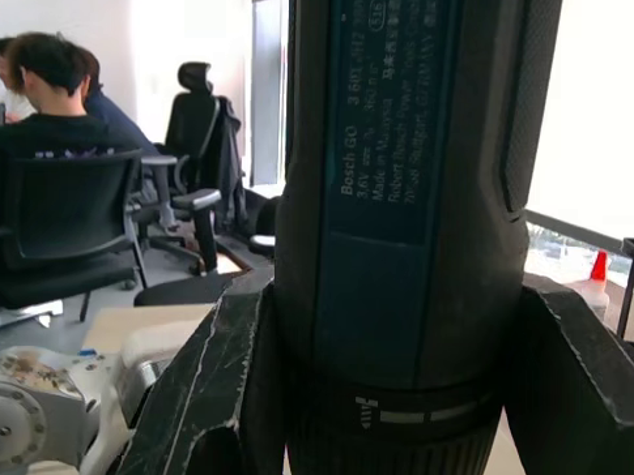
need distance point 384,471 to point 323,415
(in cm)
1.3cm
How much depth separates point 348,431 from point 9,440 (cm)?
20.7cm
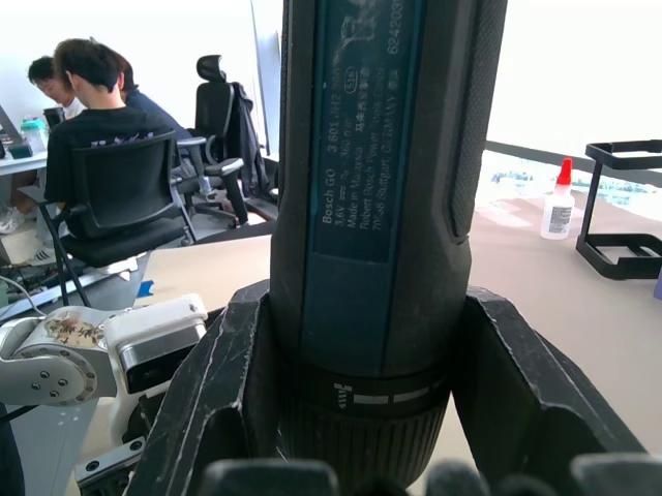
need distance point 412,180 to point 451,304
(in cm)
2.4cm
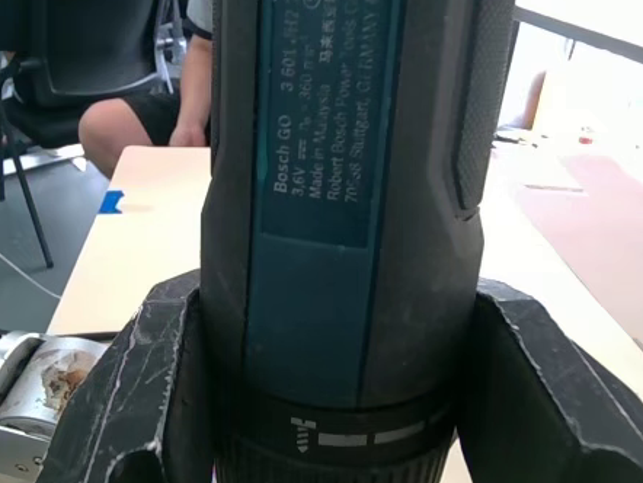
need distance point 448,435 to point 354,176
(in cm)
4.4cm
